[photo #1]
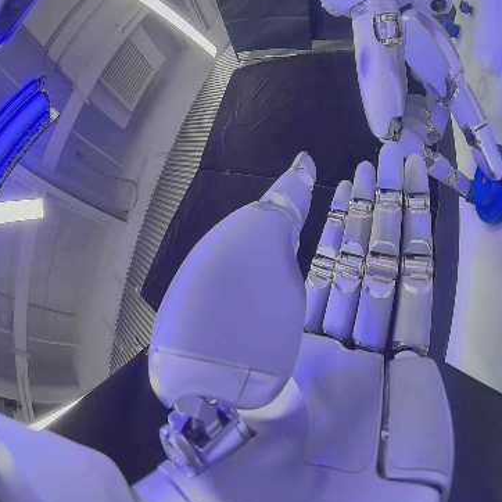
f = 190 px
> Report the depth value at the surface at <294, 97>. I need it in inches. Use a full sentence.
The distance between the lens and the surface at <294, 97> is 35 inches.
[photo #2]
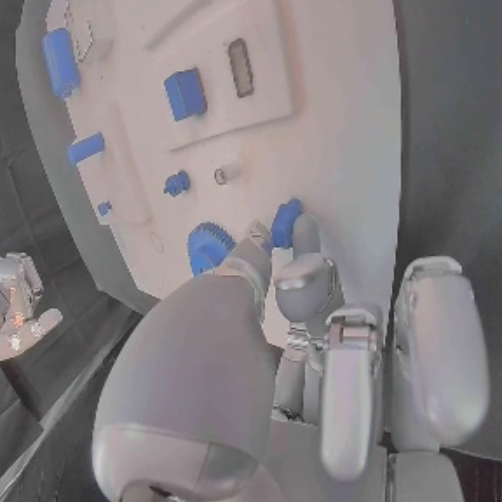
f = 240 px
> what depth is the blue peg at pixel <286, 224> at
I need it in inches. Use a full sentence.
The estimated depth of the blue peg at pixel <286, 224> from the camera is 5 inches.
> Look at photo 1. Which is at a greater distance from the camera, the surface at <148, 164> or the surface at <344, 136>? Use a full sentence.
Comparing the surface at <344, 136> and the surface at <148, 164>, the more distant object is the surface at <148, 164>.
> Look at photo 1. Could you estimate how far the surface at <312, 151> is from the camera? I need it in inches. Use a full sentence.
The surface at <312, 151> lies at roughly 30 inches from the camera.
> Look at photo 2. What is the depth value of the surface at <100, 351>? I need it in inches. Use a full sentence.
The image puts the surface at <100, 351> at a depth of 44 inches.
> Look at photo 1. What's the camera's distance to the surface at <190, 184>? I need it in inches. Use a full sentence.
The distance from the camera to the surface at <190, 184> is 48 inches.
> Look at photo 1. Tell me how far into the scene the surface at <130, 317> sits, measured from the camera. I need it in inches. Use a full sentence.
Along the camera's viewing axis, the surface at <130, 317> is 52 inches out.
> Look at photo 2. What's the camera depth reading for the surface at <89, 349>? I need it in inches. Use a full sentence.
The image puts the surface at <89, 349> at a depth of 44 inches.
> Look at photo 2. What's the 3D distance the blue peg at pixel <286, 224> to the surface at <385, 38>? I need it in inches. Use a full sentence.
The vector from the blue peg at pixel <286, 224> to the surface at <385, 38> has a length of 3 inches.
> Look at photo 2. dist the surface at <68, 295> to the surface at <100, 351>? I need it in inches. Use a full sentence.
Going straight from the surface at <68, 295> to the surface at <100, 351> covers 12 inches.
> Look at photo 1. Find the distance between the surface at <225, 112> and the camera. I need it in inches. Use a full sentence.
From where the picture was taken, the surface at <225, 112> is about 47 inches away.
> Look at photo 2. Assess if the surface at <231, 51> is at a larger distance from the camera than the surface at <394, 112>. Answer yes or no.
Yes
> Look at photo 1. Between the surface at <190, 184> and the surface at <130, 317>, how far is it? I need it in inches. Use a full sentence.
Between the surface at <130, 317> and the surface at <190, 184>, the distance is 37 inches.
